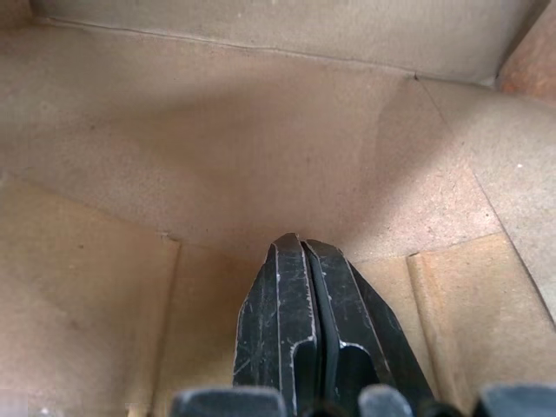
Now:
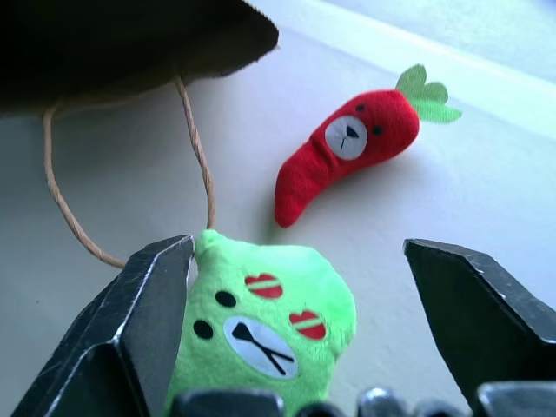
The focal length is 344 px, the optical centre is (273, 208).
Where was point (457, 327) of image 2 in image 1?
on the gripper
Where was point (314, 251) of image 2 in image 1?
out of view
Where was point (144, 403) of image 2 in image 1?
on the gripper
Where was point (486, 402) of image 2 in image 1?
on the gripper
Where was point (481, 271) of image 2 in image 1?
on the gripper
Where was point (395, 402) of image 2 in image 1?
on the gripper
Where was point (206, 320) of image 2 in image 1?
out of view
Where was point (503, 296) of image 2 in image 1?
on the gripper
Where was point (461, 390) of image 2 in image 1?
on the gripper
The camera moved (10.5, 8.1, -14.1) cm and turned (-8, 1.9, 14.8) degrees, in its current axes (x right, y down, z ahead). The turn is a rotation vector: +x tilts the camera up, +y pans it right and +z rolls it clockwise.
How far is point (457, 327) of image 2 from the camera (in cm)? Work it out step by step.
Same point in image 1: it moves with the camera, so can't triangulate
Depth by eye ≈ 7.8 cm
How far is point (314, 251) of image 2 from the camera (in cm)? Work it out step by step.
Same point in image 1: out of view, so can't triangulate
Depth by eye ≈ 14.6 cm
